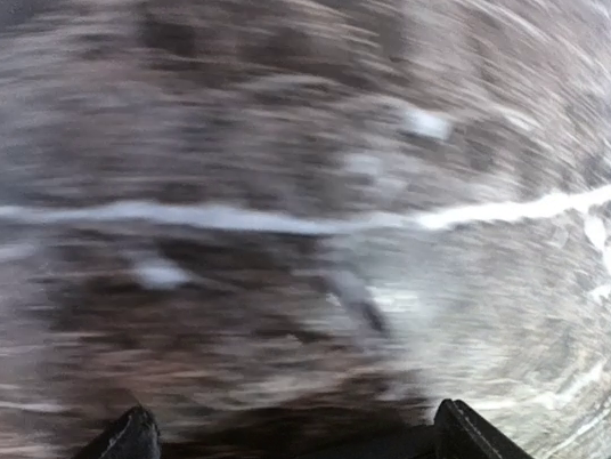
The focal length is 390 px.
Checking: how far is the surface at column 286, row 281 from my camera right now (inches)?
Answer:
3.6 inches
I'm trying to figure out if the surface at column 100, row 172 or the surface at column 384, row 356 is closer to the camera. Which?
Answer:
The surface at column 100, row 172
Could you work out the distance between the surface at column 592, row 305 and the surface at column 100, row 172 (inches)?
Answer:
7.4 inches
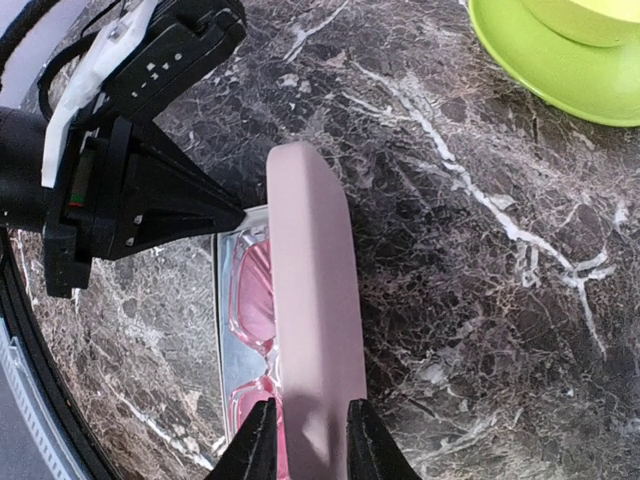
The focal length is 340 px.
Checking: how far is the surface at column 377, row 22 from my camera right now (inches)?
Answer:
8.0 inches
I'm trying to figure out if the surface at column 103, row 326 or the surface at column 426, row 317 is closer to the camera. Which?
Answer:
The surface at column 426, row 317
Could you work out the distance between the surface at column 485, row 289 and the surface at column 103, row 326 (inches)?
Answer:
10.8 inches
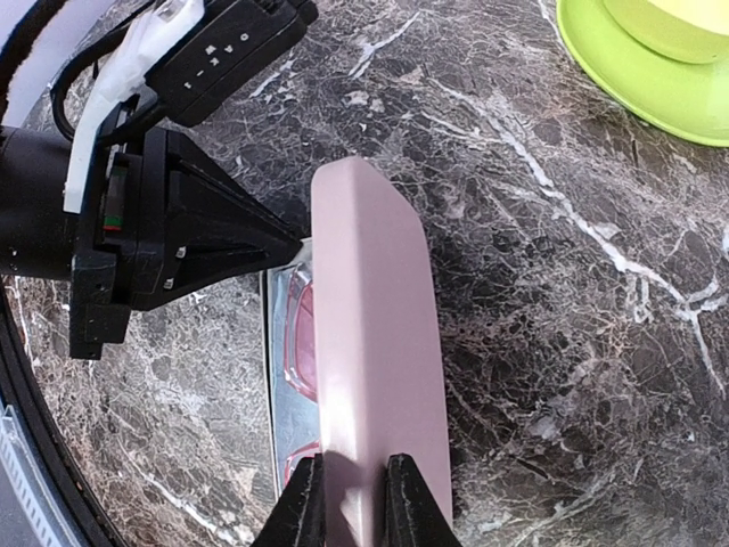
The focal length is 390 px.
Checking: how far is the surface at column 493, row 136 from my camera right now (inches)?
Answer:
7.3 inches
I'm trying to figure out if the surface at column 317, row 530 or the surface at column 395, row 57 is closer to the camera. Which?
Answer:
The surface at column 317, row 530
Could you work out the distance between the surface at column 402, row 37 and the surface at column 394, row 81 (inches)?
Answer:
1.6 inches
